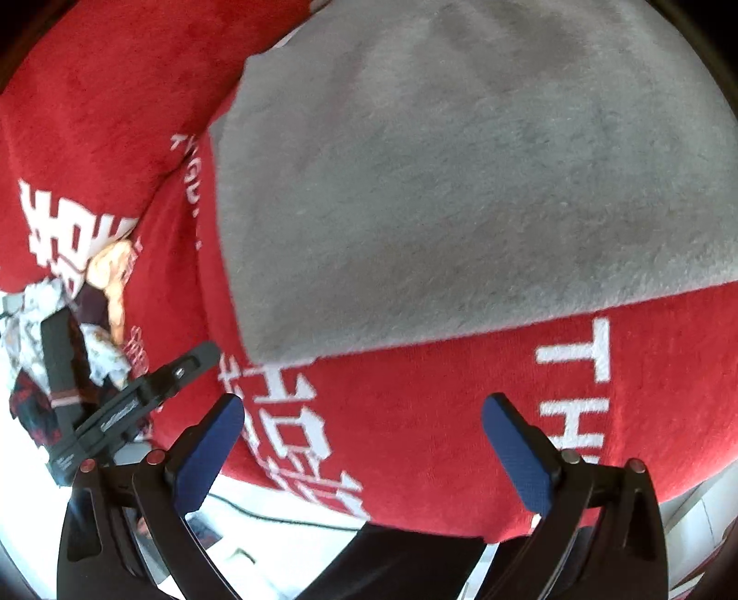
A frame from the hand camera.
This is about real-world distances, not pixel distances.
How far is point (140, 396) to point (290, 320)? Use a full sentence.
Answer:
The actual distance between point (140, 396) and point (290, 320) is close to 11.8 cm.
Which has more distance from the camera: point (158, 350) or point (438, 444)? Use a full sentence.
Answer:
Of the two, point (438, 444) and point (158, 350), the farther is point (158, 350).
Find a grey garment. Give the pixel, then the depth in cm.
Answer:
(461, 176), 11.2 cm
